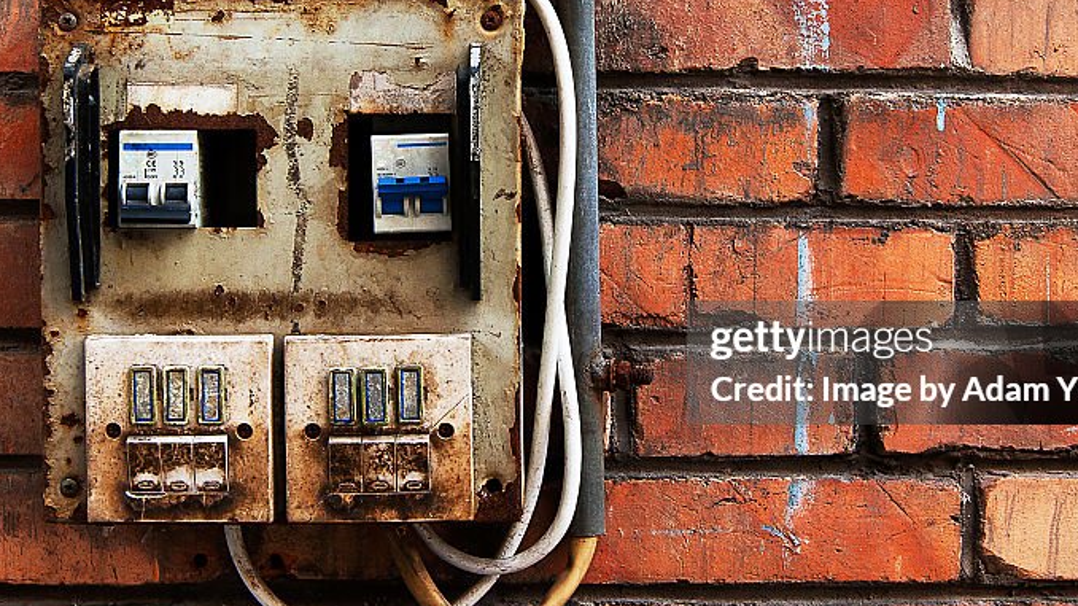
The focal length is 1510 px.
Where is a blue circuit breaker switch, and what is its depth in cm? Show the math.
Position in the image: (411, 183)
Opposite edges: (406, 132), (414, 234)
Size in the image = sqrt((414 - 406)**2 + (234 - 132)**2) = 102 px
Physical size ~ 4.5 cm
Depth = focal length * physical size / size in the image = 1510 * 4.5 / 102 = 66.6 cm
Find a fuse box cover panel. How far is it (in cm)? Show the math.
Position in the image: (296, 188)
Opposite edges: (46, 174), (520, 202)
Size in the image = sqrt((520 - 46)**2 + (202 - 174)**2) = 475 px
Physical size ~ 21.4 cm
Depth = focal length * physical size / size in the image = 1510 * 21.4 / 475 = 68.0 cm
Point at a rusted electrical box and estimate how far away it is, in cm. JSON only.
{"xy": [280, 253], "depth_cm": 68.1}
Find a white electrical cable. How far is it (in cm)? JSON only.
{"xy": [549, 376], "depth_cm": 69.8}
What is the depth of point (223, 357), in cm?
66.7
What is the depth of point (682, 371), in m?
0.757
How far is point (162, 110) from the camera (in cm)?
67.7
